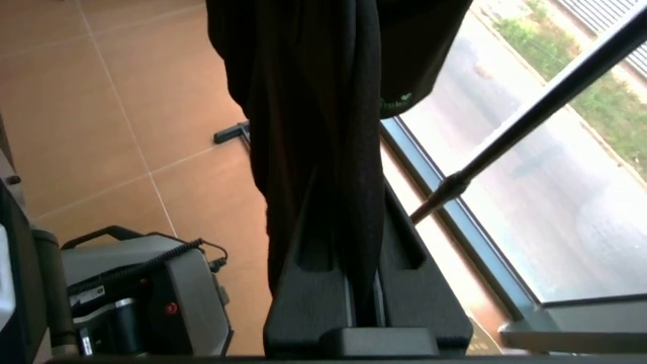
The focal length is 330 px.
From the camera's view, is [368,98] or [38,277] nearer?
[368,98]

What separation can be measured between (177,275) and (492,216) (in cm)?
114.2

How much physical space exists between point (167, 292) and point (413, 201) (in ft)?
3.16

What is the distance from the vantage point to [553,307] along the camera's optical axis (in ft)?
3.63

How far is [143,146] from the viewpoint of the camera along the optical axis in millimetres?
1265

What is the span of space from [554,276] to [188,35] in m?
1.78

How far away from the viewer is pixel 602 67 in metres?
0.26

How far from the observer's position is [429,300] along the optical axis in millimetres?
85

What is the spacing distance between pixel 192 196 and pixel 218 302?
1.584 feet

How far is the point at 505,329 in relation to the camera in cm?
115.7

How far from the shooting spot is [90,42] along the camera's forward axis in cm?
141.8

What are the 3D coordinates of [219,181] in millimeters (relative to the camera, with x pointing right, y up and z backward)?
(-386, 11, -1251)

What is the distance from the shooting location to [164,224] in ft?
3.80

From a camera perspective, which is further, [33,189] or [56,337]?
[33,189]

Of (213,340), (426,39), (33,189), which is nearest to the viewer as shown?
(426,39)

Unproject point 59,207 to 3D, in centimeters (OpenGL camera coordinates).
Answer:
(-91.3, -8.1, -113.0)

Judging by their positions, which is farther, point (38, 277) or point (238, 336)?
point (238, 336)

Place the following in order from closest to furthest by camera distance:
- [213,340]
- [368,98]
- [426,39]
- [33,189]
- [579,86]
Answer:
[368,98] < [579,86] < [426,39] < [213,340] < [33,189]

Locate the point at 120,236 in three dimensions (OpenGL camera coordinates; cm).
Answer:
(-57.0, -14.7, -92.7)

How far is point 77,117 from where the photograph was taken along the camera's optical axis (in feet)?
4.17

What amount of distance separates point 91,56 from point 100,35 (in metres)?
0.12

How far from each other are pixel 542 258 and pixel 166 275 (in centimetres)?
120.7

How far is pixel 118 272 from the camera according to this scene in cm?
86.6
